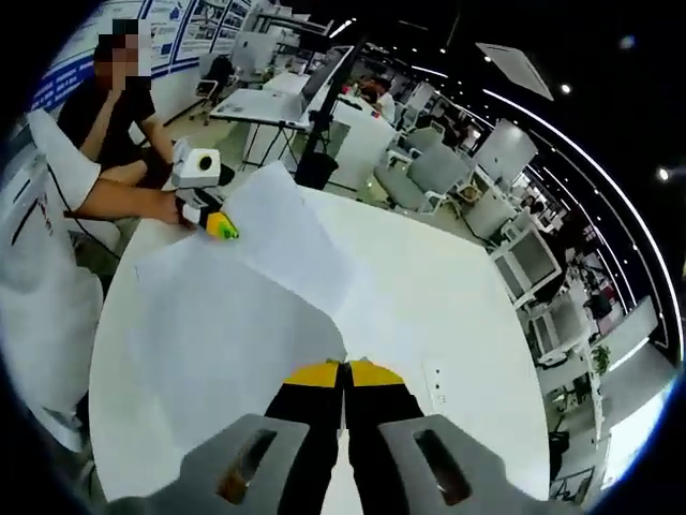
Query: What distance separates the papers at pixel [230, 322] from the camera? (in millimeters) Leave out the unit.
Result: 277
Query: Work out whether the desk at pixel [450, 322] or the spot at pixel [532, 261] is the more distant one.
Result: spot at pixel [532, 261]
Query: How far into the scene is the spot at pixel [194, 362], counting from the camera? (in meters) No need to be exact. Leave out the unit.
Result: 0.23
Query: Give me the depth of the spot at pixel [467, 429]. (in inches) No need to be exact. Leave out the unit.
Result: 12
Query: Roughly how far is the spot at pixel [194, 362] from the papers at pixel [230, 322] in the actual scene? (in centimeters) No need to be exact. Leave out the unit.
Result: 8
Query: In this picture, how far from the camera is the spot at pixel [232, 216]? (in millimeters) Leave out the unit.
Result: 273
